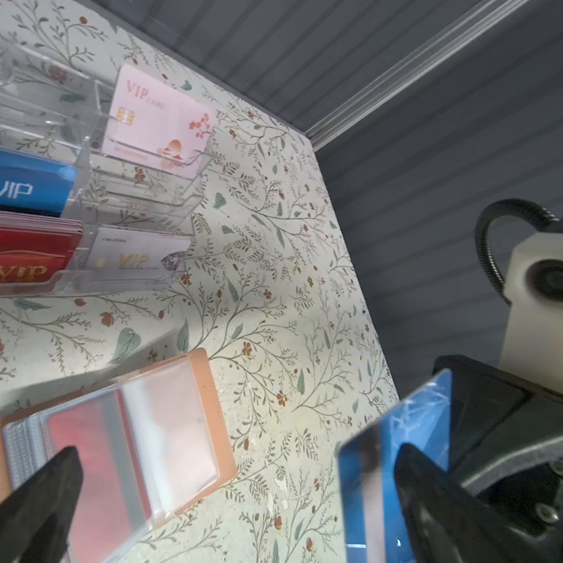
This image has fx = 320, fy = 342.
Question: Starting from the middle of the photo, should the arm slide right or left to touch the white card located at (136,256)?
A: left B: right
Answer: A: left

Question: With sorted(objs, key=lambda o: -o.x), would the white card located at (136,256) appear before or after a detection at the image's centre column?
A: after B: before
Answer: A: after

